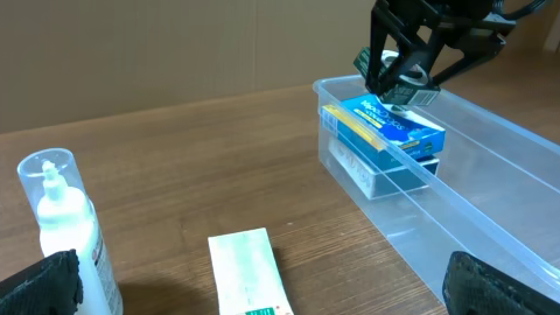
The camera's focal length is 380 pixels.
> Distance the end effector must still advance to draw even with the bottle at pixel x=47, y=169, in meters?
Estimated 0.11 meters.
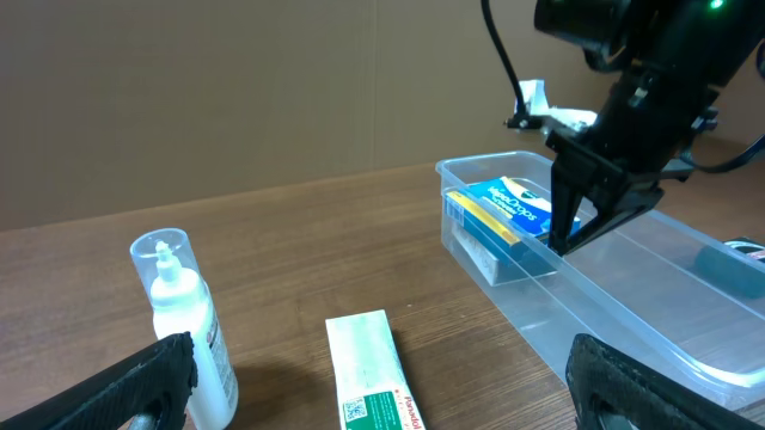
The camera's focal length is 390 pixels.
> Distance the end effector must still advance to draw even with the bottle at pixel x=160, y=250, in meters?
Estimated 0.11 meters.
